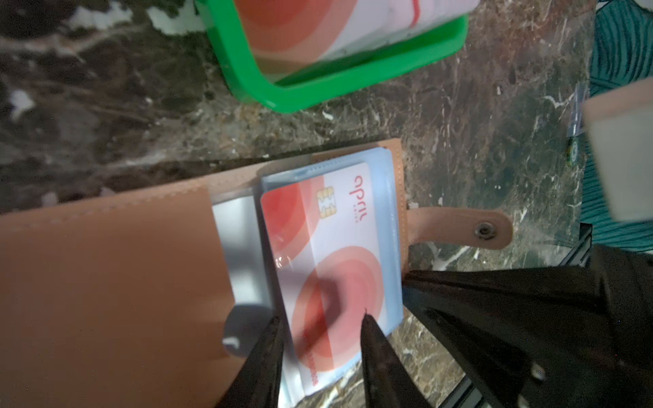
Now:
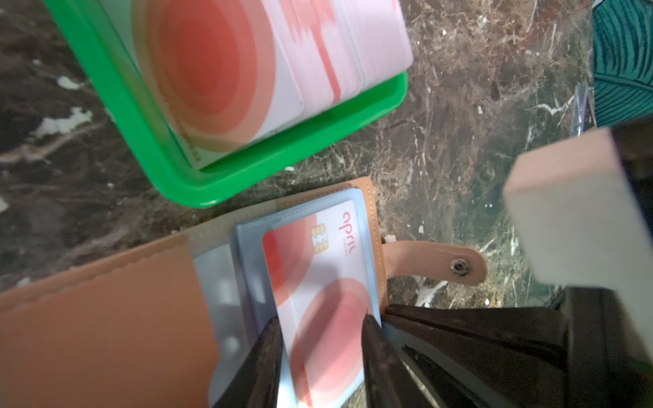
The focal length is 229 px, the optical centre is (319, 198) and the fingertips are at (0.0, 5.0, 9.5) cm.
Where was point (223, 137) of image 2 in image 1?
[282, 56]
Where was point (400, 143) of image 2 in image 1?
[429, 110]
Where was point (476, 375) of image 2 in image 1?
[513, 326]
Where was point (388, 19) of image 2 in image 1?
out of view
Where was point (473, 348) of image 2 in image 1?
[509, 302]
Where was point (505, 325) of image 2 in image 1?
[539, 282]
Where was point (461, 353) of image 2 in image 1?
[494, 308]
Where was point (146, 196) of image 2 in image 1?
[186, 120]
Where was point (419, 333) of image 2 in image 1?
[446, 293]
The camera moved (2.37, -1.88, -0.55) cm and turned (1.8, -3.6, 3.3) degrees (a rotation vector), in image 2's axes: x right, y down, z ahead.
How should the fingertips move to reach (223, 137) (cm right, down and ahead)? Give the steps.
Match in image 1: (282, 56)
Lens distortion: small
With the camera's turn undone = (282, 56) rotated by (-1.8, 3.6, -3.3) degrees = (290, 69)
Shift in y = 69 - 137 = -68 px
Pixels from centre = 69 - 198 = -129 px
Depth = (focal length * move down - pixels from centre * move ahead) / shift = (229 * (-1.88) - (-129) * (-0.55)) / (-68) = (-430.52 - 70.95) / (-68) = -501.47 / (-68) = 7.4 cm
Right of the camera ≈ -3.1 cm
Down from the camera ≈ -1.8 cm
From the fingertips = (right, down, depth) - fingertips = (-3.1, -1.8, 7.4) - (0.0, 5.0, 9.5) = (-3.1, -6.8, -2.1) cm
Between the fingers? no
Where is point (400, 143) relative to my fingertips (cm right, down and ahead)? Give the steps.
Match in image 1: (429, 110)
Lens distortion: small
With the camera's turn undone = (429, 110) rotated by (-1.8, 3.6, -3.3) degrees = (441, 109)
Shift in x = 441 - 400 = 41 px
Pixels from centre = 441 - 319 = 122 px
Depth = (focal length * move right - pixels from centre * move ahead) / shift = (229 * 2.37 - 122 * (-0.55)) / 41 = (542.73 - (-67.1)) / 41 = 609.83 / 41 = 14.9 cm
Right of the camera ≈ 5.3 cm
Down from the camera ≈ -3.3 cm
From the fingertips = (right, down, depth) - fingertips = (5.3, -3.3, 14.9) - (0.0, 5.0, 9.5) = (5.3, -8.3, 5.4) cm
Between the fingers? no
